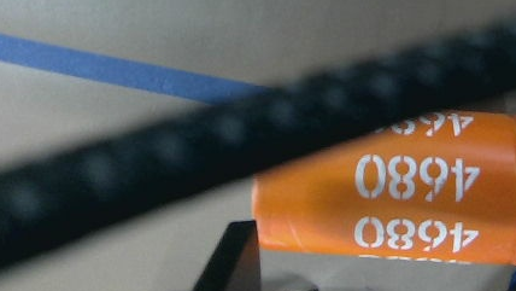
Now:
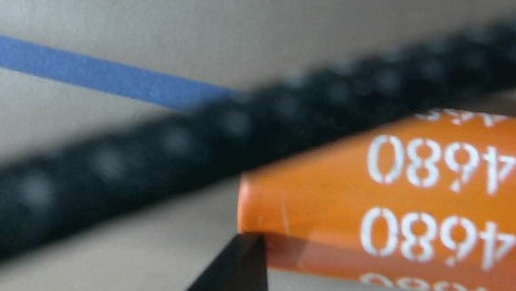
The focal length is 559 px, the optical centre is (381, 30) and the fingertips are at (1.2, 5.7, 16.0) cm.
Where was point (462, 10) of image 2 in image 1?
[437, 7]
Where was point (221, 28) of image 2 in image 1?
[221, 28]
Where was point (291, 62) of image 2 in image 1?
[286, 56]
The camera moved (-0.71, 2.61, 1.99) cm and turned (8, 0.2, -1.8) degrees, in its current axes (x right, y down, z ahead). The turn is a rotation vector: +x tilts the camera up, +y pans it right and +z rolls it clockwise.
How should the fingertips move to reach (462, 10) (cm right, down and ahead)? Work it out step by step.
In image 1: (437, 7)
Lens distortion: small
With the camera's turn undone = (437, 7) rotated by (-8, -0.2, 1.8) degrees = (435, 87)
Shift in y = 87 - 10 = 77 px
Pixels from centre = 87 - 30 = 57 px
Depth = (focal length * move down - pixels from centre * move ahead) / shift = (559 * 2.61 - 57 * 1.99) / 77 = (1458.99 - 113.43) / 77 = 1345.56 / 77 = 17.5 cm
Right of the camera = (x - centre x) * depth / focal length = (462 - 381) * 17.5 / 559 = 2.5 cm
Down from the camera = (y - centre y) * depth / focal length = (10 - 30) * 17.5 / 559 = -0.6 cm
Offset = (right, down, depth) - fingertips = (2.5, -0.6, 17.5) - (1.2, 5.7, 16.0) = (1.3, -6.3, 1.5) cm
Would closing now pinch that exact spot? no
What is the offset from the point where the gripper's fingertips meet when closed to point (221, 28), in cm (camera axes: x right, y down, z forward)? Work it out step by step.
In image 1: (221, 28)
Lens distortion: small
With the camera's turn undone = (221, 28) rotated by (-8, -0.2, 1.8) degrees = (216, 101)
Shift in y = 101 - 28 = 73 px
Pixels from centre = 101 - 30 = 71 px
Depth = (focal length * move down - pixels from centre * move ahead) / shift = (559 * 2.61 - 71 * 1.99) / 73 = (1458.99 - 141.29) / 73 = 1317.7 / 73 = 18.1 cm
Right of the camera = (x - centre x) * depth / focal length = (221 - 381) * 18.1 / 559 = -5.2 cm
Down from the camera = (y - centre y) * depth / focal length = (28 - 30) * 18.1 / 559 = -0.1 cm
Offset = (right, down, depth) - fingertips = (-5.2, -0.1, 18.1) - (1.2, 5.7, 16.0) = (-6.4, -5.8, 2.1) cm
Would closing now pinch that exact spot? no
